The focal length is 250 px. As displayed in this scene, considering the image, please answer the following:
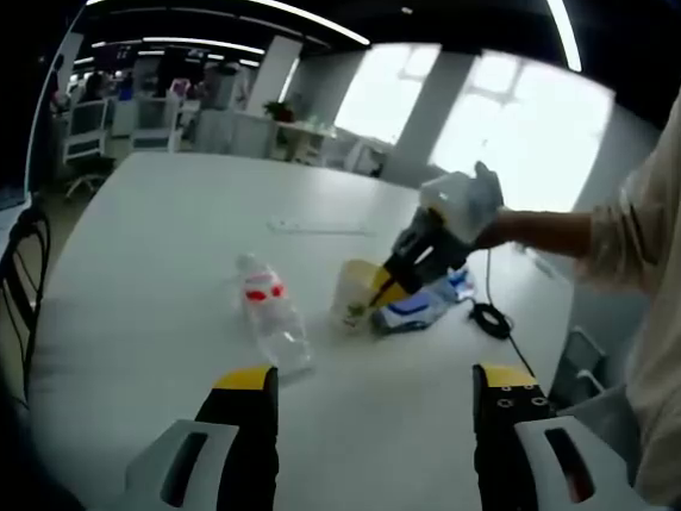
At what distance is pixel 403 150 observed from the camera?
3134mm

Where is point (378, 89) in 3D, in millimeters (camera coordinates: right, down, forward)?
(527, -2674, 3418)

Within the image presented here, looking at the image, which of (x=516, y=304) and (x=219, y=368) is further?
(x=516, y=304)

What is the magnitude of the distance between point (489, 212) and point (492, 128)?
9.064ft

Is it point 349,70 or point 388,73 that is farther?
point 349,70

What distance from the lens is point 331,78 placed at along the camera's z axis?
421.0 cm

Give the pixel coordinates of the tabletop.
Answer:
(143, 266)

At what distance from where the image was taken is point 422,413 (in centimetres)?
24.8

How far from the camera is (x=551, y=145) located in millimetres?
1610

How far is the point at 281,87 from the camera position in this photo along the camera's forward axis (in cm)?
460.3

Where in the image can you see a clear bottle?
[270, 317]

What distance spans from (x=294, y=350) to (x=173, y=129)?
2.378 metres

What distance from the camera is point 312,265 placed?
17.61 inches

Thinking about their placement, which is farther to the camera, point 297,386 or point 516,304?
point 516,304

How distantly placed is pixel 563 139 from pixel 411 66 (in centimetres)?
243.6

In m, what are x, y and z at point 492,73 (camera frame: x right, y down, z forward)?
(1.671, -2.156, 1.961)

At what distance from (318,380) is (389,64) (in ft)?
14.457

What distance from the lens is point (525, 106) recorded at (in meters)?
1.752

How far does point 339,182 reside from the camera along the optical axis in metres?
1.018
